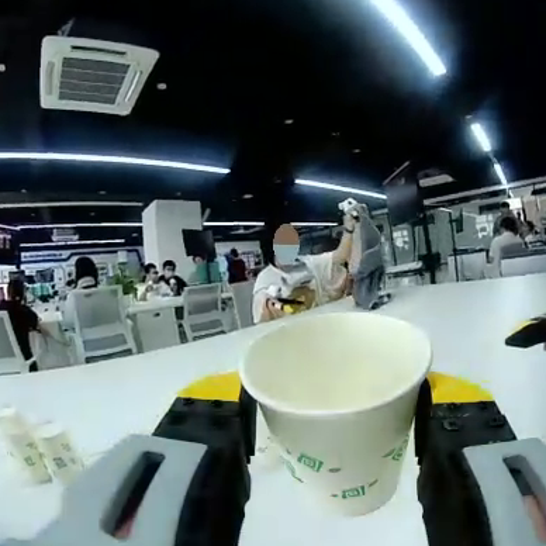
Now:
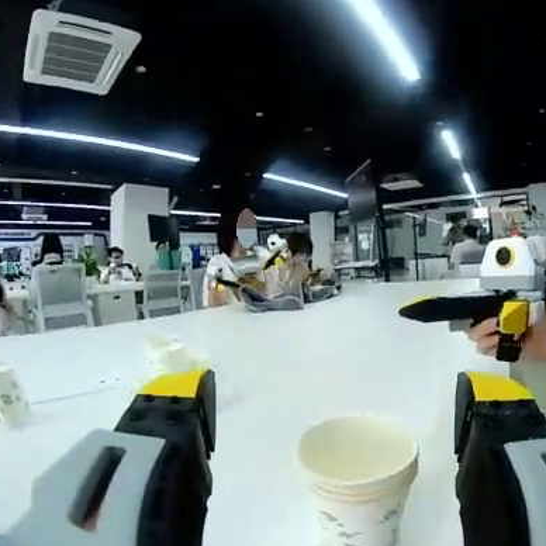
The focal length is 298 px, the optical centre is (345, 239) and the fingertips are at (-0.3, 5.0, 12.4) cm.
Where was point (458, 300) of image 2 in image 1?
out of view
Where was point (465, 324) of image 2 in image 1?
out of view
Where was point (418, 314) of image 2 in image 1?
[524, 340]
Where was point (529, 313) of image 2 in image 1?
out of view
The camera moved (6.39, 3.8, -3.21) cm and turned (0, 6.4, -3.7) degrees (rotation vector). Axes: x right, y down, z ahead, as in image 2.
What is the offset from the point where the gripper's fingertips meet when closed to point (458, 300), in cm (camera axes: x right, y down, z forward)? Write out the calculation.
Match in image 1: out of view, so can't triangulate
Depth: about 31.7 cm
Right of the camera: about 12.8 cm
Down from the camera: about 7.0 cm
Offset = (right, down, depth) - fingertips = (12.8, 7.0, 31.7) - (-0.3, 5.0, 12.4) = (13.1, 2.0, 19.3) cm
Is that point where the fingertips would close? no
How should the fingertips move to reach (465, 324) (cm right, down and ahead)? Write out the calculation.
Match in image 1: out of view, so can't triangulate
Depth: about 33.5 cm
Right of the camera: about 14.7 cm
Down from the camera: about 10.5 cm
Offset = (right, down, depth) - fingertips = (14.7, 10.5, 33.5) - (-0.3, 5.0, 12.4) = (15.0, 5.5, 21.1) cm
Is that point where the fingertips would close? no
